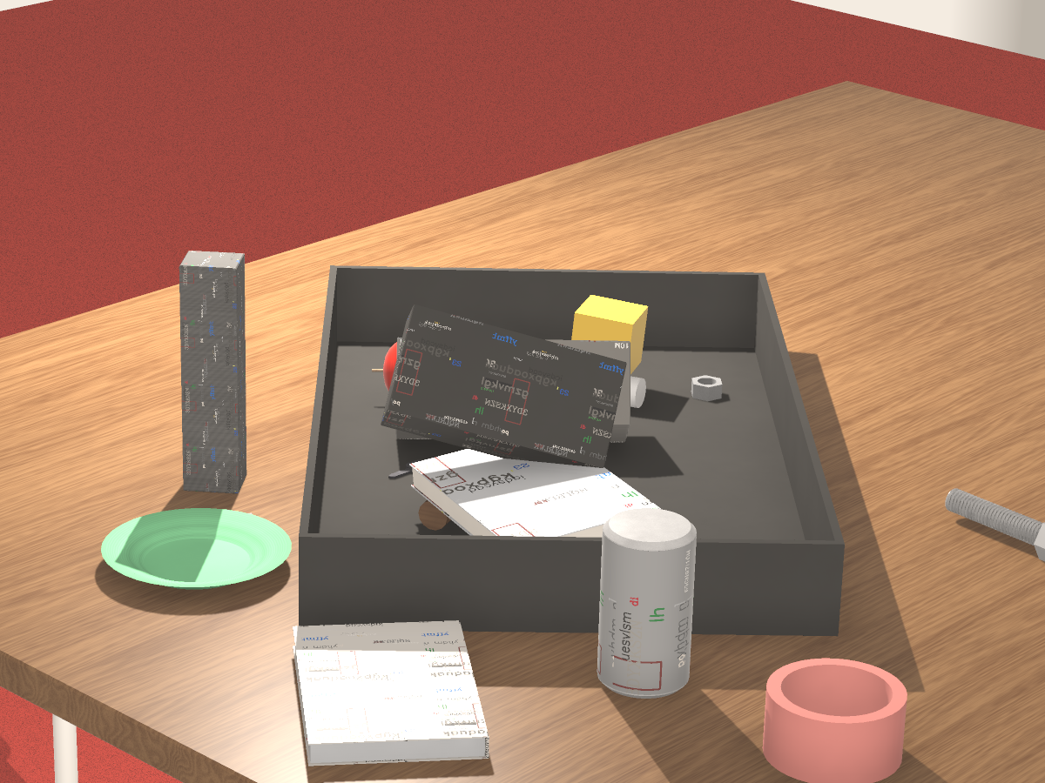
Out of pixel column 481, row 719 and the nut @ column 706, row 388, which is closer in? Pixel column 481, row 719.
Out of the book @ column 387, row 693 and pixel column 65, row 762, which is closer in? The book @ column 387, row 693.
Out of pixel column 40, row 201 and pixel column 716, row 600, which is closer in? Pixel column 716, row 600.
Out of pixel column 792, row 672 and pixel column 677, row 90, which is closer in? Pixel column 792, row 672.
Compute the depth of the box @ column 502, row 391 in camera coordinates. 2.33 m.
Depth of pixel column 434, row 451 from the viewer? 2.50 m.
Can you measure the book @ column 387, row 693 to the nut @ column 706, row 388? 0.65 m.
